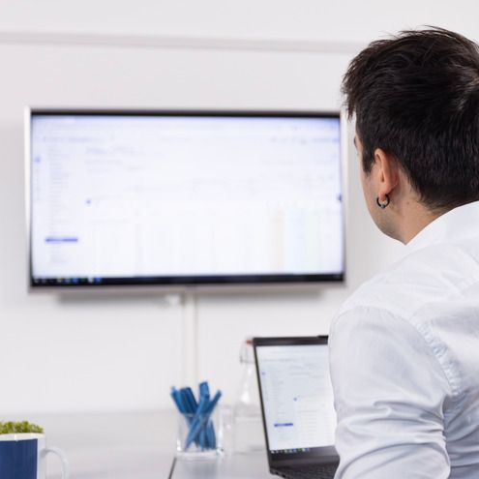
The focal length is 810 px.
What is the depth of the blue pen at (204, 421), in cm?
181.7
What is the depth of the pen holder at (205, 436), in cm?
182.8
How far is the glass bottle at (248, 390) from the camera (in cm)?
191.6
